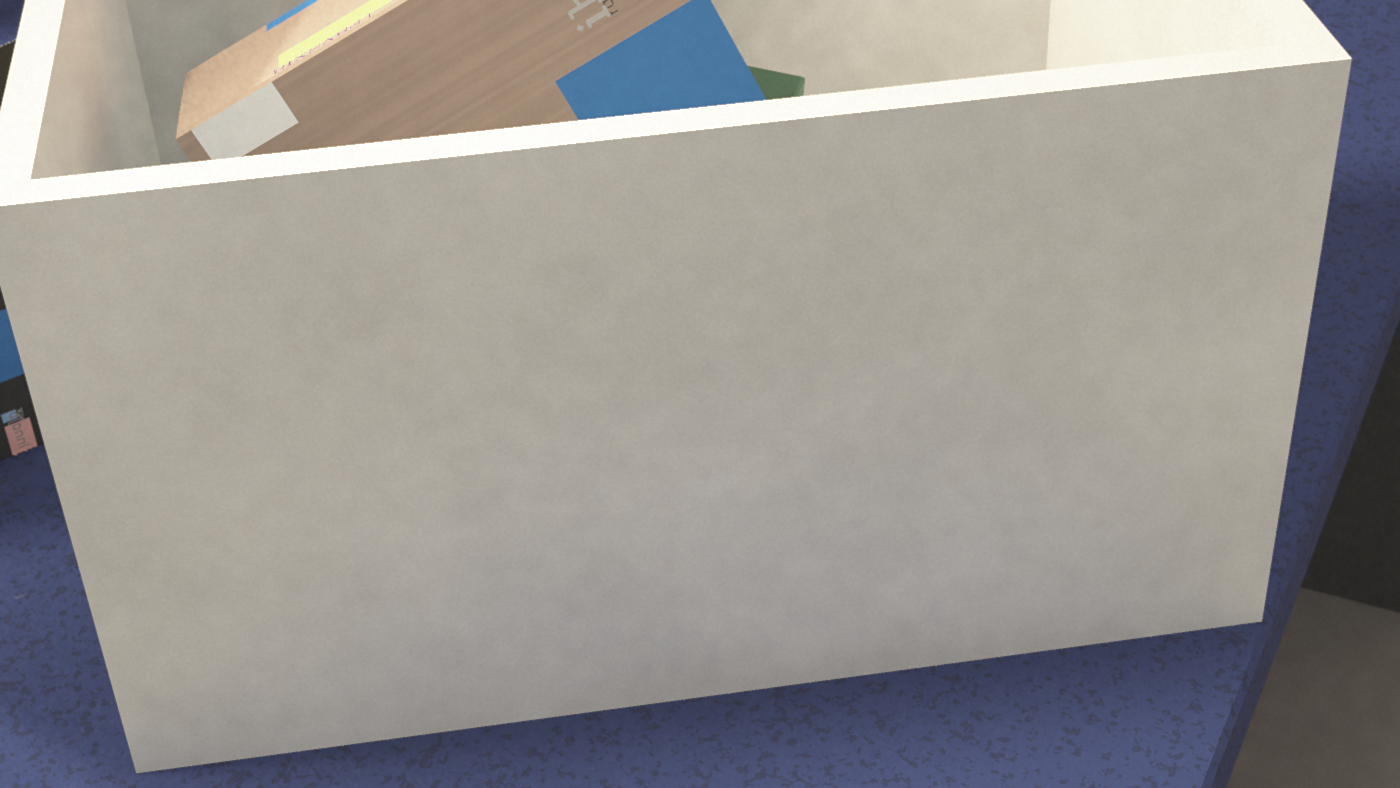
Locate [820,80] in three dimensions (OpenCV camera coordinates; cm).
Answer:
(3.8, -9.9, 68.1)

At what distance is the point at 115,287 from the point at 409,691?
0.458 feet

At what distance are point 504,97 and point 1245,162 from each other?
182 millimetres

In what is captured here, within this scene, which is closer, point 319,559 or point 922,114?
point 922,114

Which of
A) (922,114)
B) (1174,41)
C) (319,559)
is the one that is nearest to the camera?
(922,114)

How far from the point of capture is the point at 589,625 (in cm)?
54.6

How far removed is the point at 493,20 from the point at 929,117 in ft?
0.40

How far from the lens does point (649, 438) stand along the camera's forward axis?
514 mm

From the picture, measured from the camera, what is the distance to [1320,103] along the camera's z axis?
19.14 inches

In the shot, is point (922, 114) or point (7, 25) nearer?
point (922, 114)

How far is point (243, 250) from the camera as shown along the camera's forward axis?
0.47 meters

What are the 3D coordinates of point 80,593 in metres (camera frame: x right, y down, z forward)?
(-0.175, 0.056, 0.609)

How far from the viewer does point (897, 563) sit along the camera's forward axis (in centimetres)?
54.9

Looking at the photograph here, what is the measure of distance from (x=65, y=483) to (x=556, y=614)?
0.408 feet

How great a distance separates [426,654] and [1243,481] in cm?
21.3

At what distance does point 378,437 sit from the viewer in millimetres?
502

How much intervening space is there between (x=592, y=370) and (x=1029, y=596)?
141 millimetres

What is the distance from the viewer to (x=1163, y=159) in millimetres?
489

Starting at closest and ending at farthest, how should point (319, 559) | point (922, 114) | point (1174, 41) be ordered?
point (922, 114) → point (319, 559) → point (1174, 41)

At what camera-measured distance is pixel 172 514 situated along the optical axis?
506 mm

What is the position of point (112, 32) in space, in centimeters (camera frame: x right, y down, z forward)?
(-16.3, -10.1, 59.9)

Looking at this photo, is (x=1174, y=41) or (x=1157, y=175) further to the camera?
(x=1174, y=41)

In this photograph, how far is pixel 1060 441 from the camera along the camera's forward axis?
53.4 cm
